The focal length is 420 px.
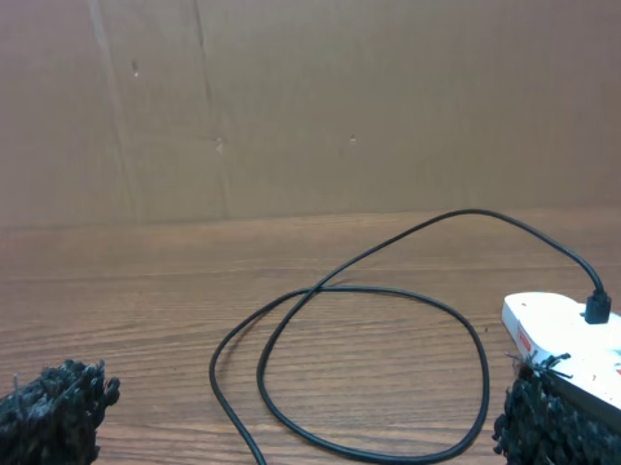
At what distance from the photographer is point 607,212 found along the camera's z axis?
578mm

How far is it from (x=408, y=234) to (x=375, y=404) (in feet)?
0.945

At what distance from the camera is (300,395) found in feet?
1.075

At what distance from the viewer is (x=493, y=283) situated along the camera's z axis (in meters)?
0.445

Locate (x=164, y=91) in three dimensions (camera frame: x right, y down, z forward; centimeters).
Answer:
(-20.2, -19.6, 58.0)

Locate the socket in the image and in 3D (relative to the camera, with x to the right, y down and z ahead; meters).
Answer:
[567,337], at (0.176, 0.072, 0.286)

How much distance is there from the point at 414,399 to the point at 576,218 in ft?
1.322

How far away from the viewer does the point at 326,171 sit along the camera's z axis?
0.614 meters

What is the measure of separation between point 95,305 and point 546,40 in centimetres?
62.5

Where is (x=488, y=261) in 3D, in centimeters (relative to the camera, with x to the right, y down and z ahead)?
(20.6, 3.4, 48.6)

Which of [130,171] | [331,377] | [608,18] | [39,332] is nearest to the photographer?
[331,377]

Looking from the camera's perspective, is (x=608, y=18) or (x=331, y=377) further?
(x=608, y=18)

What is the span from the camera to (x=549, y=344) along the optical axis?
11.33 inches

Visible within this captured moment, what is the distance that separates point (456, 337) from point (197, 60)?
0.468 meters

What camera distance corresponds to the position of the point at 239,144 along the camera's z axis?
605 mm

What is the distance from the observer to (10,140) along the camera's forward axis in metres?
0.623

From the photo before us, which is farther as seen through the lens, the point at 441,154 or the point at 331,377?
the point at 441,154

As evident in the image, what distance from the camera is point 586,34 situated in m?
0.513
